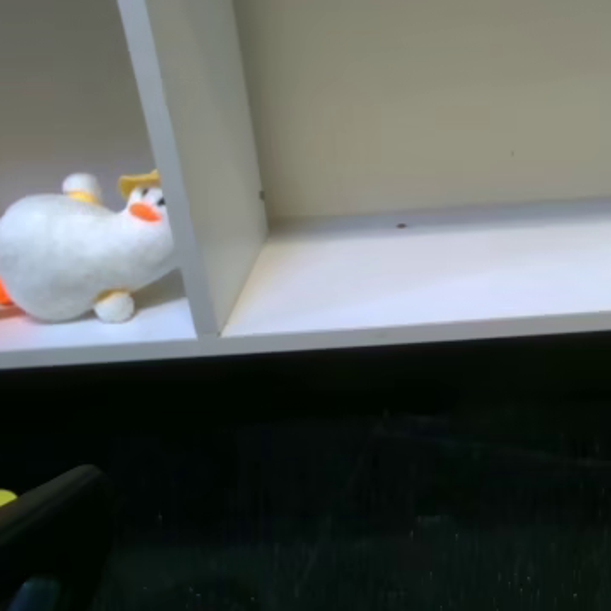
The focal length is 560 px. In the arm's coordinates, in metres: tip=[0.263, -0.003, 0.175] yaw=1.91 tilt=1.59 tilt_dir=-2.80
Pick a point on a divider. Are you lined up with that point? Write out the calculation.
Divider: pixel (185, 168)
Spot straight below the gripper: below the picture
Offset right in the picture ≈ -0.101 m
Offset up in the picture ≈ 0.207 m
Picture right, in the arm's axes = (cos(yaw), sin(yaw)) = (cos(1.91), sin(1.91)) = (-0.333, 0.943)
Picture up, in the arm's axes = (-sin(yaw), cos(yaw)) = (-0.943, -0.333)
Move = offset right × picture right + offset up × picture up = -0.101 × (-0.333, 0.943) + 0.207 × (-0.943, -0.333) = (-0.162, -0.164) m
Target = tip + move = (0.263, -0.003) + (-0.162, -0.164) = (0.101, -0.167) m
Length of the move = √((-0.162)² + (-0.164)²) = 0.231 m
Lined up (within 0.02 m)? 0.231 ≥ 0.02, so no
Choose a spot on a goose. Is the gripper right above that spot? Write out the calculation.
Goose: pixel (74, 261)
Spot straight below the gripper: below the picture
Offset right in the picture ≈ -0.186 m
Offset up in the picture ≈ 0.224 m
Picture right, in the arm's axes = (cos(yaw), sin(yaw)) = (cos(1.91), sin(1.91)) = (-0.333, 0.943)
Picture up, in the arm's axes = (-sin(yaw), cos(yaw)) = (-0.943, -0.333)
Move = offset right × picture right + offset up × picture up = -0.186 × (-0.333, 0.943) + 0.224 × (-0.943, -0.333) = (-0.149, -0.250) m
Target = tip + move = (0.263, -0.003) + (-0.149, -0.250) = (0.114, -0.253) m
Length of the move = √((-0.149)² + (-0.250)²) = 0.291 m
Lined up (within 0.02 m)? 0.291 ≥ 0.02, so no
